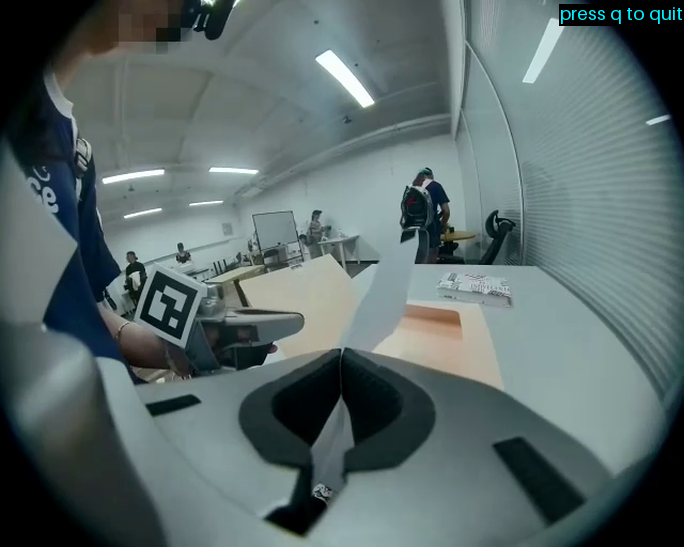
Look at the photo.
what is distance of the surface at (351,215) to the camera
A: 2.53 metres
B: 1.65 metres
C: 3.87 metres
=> C: 3.87 metres
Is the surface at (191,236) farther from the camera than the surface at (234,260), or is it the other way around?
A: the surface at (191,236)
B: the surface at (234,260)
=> B: the surface at (234,260)
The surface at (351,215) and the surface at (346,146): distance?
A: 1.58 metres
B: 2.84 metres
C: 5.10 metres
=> A: 1.58 metres
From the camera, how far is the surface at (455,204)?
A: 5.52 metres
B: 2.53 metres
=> B: 2.53 metres
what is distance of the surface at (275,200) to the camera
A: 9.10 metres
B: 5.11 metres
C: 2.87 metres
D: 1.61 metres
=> B: 5.11 metres
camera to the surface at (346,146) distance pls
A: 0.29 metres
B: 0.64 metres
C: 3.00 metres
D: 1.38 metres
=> C: 3.00 metres
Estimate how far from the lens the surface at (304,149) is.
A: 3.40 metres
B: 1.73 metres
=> A: 3.40 metres
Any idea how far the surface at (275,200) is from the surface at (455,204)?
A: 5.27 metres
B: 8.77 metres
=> A: 5.27 metres
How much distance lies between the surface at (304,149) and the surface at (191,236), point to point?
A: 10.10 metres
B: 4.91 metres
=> B: 4.91 metres
